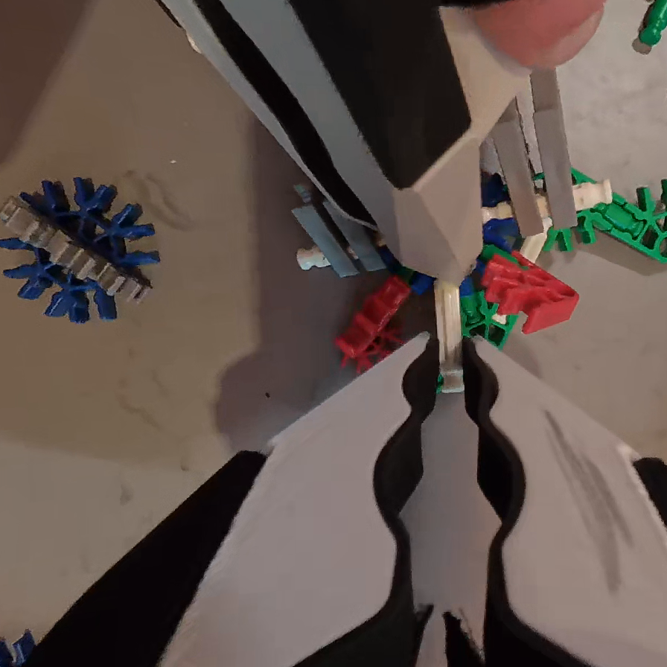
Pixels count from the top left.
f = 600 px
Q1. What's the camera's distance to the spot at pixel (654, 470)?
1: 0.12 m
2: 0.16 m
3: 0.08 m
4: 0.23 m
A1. 3

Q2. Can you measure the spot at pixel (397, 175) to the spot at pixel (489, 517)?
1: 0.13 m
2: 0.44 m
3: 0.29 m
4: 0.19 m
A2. 1

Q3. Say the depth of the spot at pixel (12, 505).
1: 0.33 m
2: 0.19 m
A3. 2

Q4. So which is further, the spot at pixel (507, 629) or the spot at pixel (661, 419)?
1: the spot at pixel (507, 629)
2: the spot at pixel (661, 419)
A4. 2

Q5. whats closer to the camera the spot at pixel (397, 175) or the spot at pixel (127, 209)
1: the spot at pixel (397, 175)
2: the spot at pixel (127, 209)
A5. 1

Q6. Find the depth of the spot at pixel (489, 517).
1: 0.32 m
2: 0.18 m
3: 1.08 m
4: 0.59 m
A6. 2

